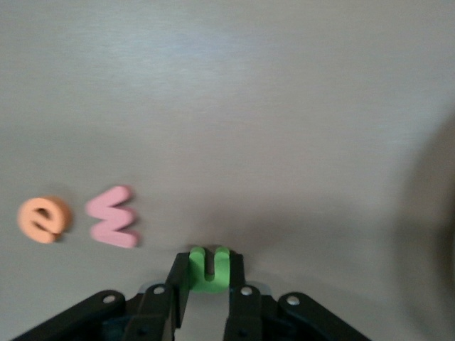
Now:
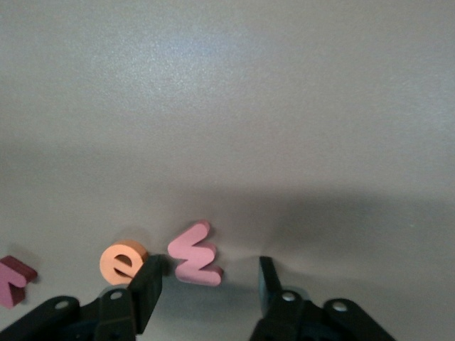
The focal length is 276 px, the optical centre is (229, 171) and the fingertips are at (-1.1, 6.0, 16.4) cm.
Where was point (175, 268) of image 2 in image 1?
[90, 227]
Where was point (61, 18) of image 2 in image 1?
out of view
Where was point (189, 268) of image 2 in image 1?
[104, 228]
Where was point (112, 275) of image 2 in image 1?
[30, 228]
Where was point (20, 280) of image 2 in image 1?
out of view
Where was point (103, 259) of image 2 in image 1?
[22, 211]
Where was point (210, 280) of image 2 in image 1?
[124, 241]
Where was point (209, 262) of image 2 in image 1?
[125, 225]
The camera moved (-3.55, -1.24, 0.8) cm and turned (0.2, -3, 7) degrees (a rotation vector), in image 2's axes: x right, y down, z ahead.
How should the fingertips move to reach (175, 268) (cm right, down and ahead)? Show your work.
Match in image 1: (90, 227)
Lens distortion: small
With the camera's turn undone = (90, 227) rotated by (-0.2, 3, -7) degrees = (115, 242)
Shift in x = 115 - 175 = -60 px
Pixels from centre = 115 - 229 = -114 px
Depth = (focal length * move right - pixels from centre * move ahead) / shift = (276 * (-3.55) - (-114) * 0.8) / (-60) = (-979.8 - (-91.2)) / (-60) = -888.6 / (-60) = 14.8 cm
Right of the camera = (x - centre x) * depth / focal length = (175 - 229) * 14.8 / 276 = -2.9 cm
Down from the camera = (y - centre y) * depth / focal length = (268 - 171) * 14.8 / 276 = 5.2 cm
Offset = (right, down, depth) - fingertips = (-2.9, 5.2, 14.8) - (-1.1, 6.0, 16.4) = (-1.8, -0.8, -1.6) cm
Is that point where the fingertips would close? yes
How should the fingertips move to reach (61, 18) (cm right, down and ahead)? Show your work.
Match in image 1: out of view, so can't triangulate
Depth by eye: about 14.7 cm
Right of the camera: about -9.1 cm
Down from the camera: about -8.3 cm
Offset = (right, down, depth) - fingertips = (-9.1, -8.3, 14.7) - (-1.1, 6.0, 16.4) = (-8.0, -14.3, -1.7) cm
Is that point where the fingertips would close? no
